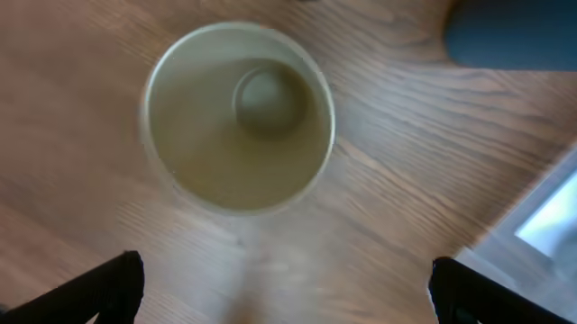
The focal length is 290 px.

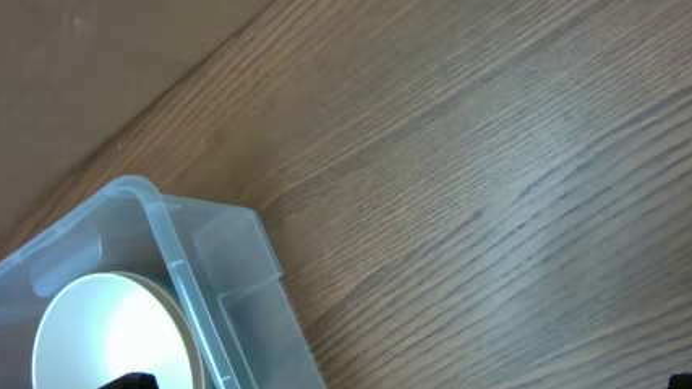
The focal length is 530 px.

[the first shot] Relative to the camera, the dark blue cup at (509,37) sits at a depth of 18 cm.
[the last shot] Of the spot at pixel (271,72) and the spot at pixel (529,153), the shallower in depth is the spot at pixel (529,153).
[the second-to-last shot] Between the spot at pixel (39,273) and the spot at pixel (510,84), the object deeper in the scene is the spot at pixel (39,273).
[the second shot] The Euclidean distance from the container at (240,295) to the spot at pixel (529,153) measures 25 cm.
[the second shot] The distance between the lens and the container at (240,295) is 42 cm.
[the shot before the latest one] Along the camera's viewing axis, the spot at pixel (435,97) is 29 cm out.
